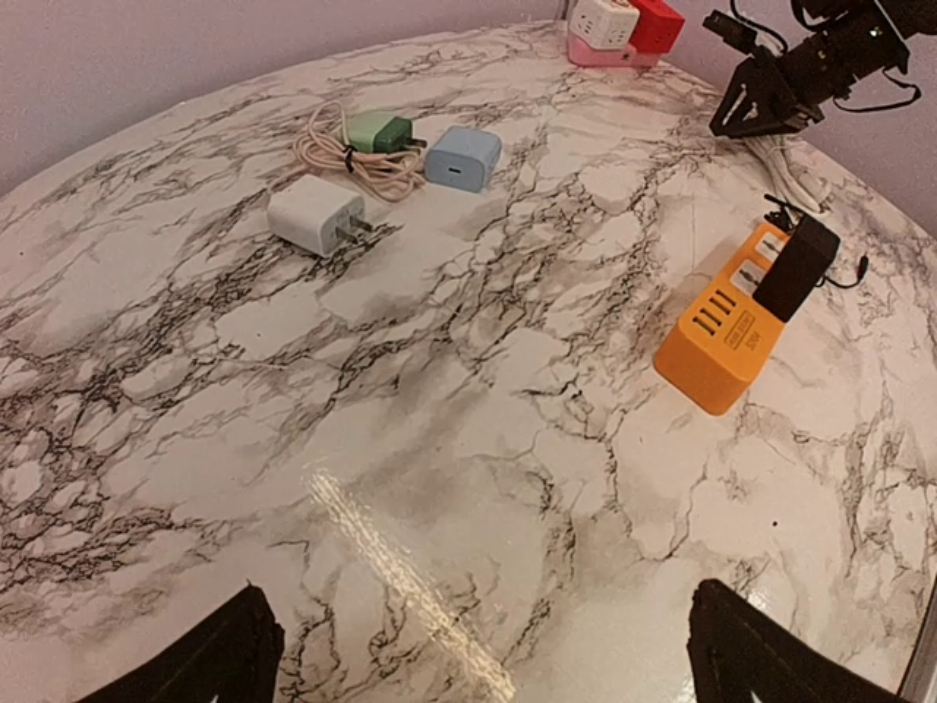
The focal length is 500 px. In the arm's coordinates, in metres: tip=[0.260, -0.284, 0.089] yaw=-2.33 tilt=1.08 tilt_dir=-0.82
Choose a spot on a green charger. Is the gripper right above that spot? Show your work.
Green charger: at (375, 132)
Spot straight below the gripper: (455, 647)
Error right in the picture ≈ -0.064 m
Error up in the picture ≈ 0.302 m
Picture right, in the arm's axes = (cos(yaw), sin(yaw)) = (cos(-2.33), sin(-2.33)) = (-0.688, -0.725)
Picture up, in the arm's axes = (-sin(yaw), cos(yaw)) = (0.725, -0.688)
Move = error right × picture right + error up × picture up = -0.064 × (-0.688, -0.725) + 0.302 × (0.725, -0.688) = (0.263, -0.161) m
Target = tip + move = (0.260, -0.284) + (0.263, -0.161) = (0.523, -0.445) m
Length of the move = √(0.263² + (-0.161)²) = 0.308 m
Lined up (within 0.02 m)? 0.308 ≥ 0.02, so no
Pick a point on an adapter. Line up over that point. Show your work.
Adapter: at (316, 213)
Spot straight below the gripper: (455, 647)
Error right in the picture ≈ -0.083 m
Error up in the picture ≈ 0.205 m
Picture right, in the arm's axes = (cos(yaw), sin(yaw)) = (cos(-2.33), sin(-2.33)) = (-0.688, -0.725)
Picture up, in the arm's axes = (-sin(yaw), cos(yaw)) = (0.725, -0.688)
Move = error right × picture right + error up × picture up = -0.083 × (-0.688, -0.725) + 0.205 × (0.725, -0.688) = (0.206, -0.081) m
Target = tip + move = (0.260, -0.284) + (0.206, -0.081) = (0.466, -0.365) m
Length of the move = √(0.206² + (-0.081)²) = 0.221 m
Lined up before moving (within 0.02 m)? 0.221 ≥ 0.02, so no
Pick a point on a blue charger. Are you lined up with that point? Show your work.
Blue charger: at (463, 157)
Spot straight below the gripper: (455, 647)
Error right in the picture ≈ -0.003 m
Error up in the picture ≈ 0.275 m
Picture right, in the arm's axes = (cos(yaw), sin(yaw)) = (cos(-2.33), sin(-2.33)) = (-0.688, -0.725)
Picture up, in the arm's axes = (-sin(yaw), cos(yaw)) = (0.725, -0.688)
Move = error right × picture right + error up × picture up = -0.003 × (-0.688, -0.725) + 0.275 × (0.725, -0.688) = (0.201, -0.187) m
Target = tip + move = (0.260, -0.284) + (0.201, -0.187) = (0.461, -0.471) m
Length of the move = √(0.201² + (-0.187)²) = 0.275 m
Lined up (within 0.02 m)? 0.275 ≥ 0.02, so no
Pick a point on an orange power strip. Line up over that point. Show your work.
Orange power strip: at (713, 355)
Spot straight below the gripper: (455, 647)
Error right in the picture ≈ 0.116 m
Error up in the picture ≈ 0.119 m
Picture right, in the arm's axes = (cos(yaw), sin(yaw)) = (cos(-2.33), sin(-2.33)) = (-0.688, -0.725)
Picture up, in the arm's axes = (-sin(yaw), cos(yaw)) = (0.725, -0.688)
Move = error right × picture right + error up × picture up = 0.116 × (-0.688, -0.725) + 0.119 × (0.725, -0.688) = (0.006, -0.166) m
Target = tip + move = (0.260, -0.284) + (0.006, -0.166) = (0.266, -0.450) m
Length of the move = √(0.006² + (-0.166)²) = 0.166 m
Lined up before moving (within 0.02 m)? 0.166 ≥ 0.02, so no
